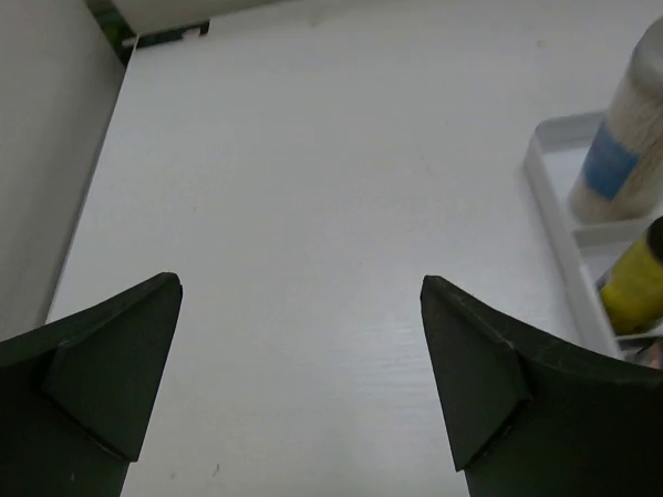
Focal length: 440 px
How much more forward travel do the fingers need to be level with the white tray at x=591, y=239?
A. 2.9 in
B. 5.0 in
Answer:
B. 5.0 in
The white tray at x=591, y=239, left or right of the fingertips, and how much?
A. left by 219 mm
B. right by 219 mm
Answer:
B. right by 219 mm
